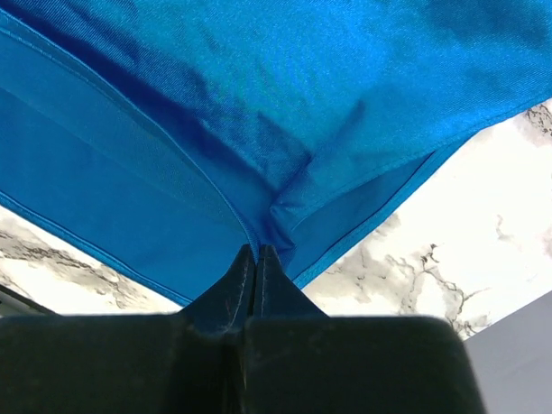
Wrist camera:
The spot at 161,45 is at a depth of 15.0 cm.
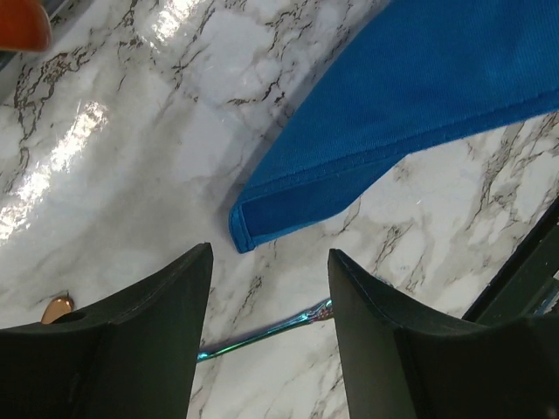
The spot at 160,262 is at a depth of 17.2 cm.
